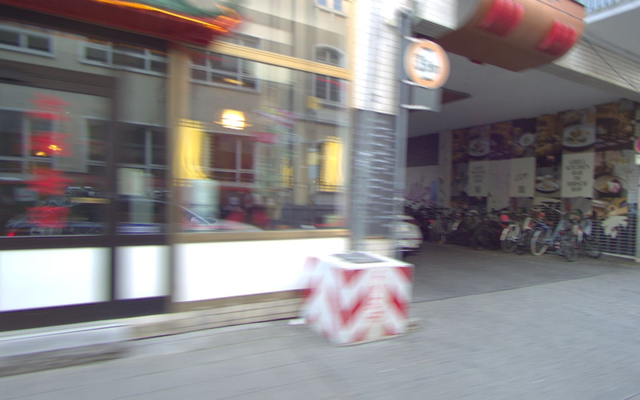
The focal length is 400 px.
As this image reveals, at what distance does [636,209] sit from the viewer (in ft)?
31.1

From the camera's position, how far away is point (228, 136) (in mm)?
8764

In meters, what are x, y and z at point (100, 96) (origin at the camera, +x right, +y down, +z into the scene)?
(-1.95, -0.88, 3.59)

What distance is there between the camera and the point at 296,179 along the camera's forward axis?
7232mm

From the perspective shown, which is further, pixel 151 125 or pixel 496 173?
pixel 496 173

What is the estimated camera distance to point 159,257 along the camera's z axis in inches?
152

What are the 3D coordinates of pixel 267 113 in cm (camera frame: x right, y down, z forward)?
(-59, -94, 451)

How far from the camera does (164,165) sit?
4.62 metres

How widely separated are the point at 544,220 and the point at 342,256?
8339 millimetres

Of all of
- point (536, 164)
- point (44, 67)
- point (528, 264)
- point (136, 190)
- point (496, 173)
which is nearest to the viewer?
point (44, 67)

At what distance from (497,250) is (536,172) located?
3181mm

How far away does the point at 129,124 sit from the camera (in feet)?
16.1

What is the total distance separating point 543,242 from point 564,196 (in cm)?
175

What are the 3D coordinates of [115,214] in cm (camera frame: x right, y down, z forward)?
(-186, 13, 364)

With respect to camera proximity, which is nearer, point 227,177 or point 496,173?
point 227,177

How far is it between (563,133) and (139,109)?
37.2 ft

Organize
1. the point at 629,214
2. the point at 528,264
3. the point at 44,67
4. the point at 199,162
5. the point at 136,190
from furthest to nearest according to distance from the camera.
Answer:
the point at 629,214 > the point at 528,264 > the point at 199,162 > the point at 136,190 > the point at 44,67

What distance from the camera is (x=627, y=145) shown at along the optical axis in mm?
9850

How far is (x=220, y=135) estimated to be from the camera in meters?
8.64

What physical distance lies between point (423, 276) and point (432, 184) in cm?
943

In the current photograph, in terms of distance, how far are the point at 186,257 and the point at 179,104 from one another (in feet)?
4.93

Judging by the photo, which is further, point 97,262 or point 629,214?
point 629,214

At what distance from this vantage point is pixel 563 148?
11335 millimetres
